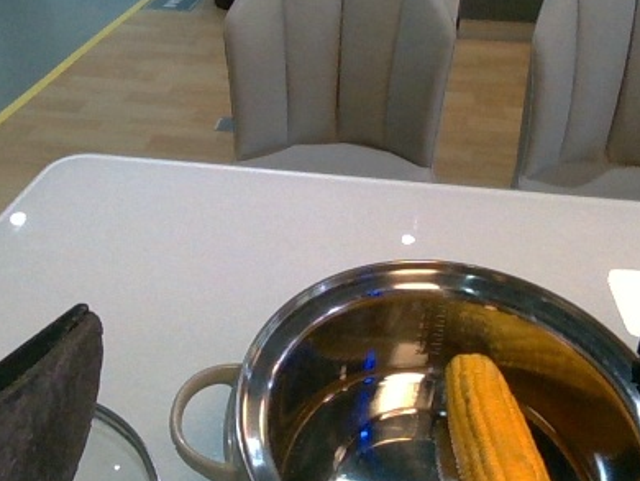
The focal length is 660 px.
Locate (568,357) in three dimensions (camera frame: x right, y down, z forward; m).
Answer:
(0.154, 0.072, 0.415)

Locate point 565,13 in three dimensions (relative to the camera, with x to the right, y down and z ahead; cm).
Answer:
(48.6, -44.9, 127.3)

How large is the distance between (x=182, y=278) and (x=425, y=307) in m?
0.309

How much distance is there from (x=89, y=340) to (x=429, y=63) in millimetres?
1319

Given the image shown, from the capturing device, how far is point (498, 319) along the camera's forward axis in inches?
17.36

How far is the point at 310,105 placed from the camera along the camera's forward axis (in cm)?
150.1

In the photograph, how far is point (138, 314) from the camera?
628 mm

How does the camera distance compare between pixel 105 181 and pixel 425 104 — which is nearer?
pixel 105 181

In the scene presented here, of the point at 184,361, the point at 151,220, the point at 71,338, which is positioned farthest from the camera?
the point at 151,220

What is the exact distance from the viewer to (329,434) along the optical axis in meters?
0.445

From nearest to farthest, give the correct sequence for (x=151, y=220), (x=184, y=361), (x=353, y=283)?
(x=353, y=283), (x=184, y=361), (x=151, y=220)

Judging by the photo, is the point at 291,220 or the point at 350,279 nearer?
the point at 350,279

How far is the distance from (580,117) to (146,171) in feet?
3.206

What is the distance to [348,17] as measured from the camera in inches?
55.21

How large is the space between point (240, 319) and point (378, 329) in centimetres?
21.1

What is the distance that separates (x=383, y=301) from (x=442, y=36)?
98.1 centimetres

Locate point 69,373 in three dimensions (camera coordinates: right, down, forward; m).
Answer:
(-0.034, 0.018, 0.088)

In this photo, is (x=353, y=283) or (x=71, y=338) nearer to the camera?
(x=71, y=338)

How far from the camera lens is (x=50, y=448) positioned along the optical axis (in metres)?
0.085

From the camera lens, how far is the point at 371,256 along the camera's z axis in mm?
708

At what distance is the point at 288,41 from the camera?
1.416 metres

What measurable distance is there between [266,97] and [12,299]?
0.900 metres

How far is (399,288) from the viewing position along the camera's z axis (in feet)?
1.449
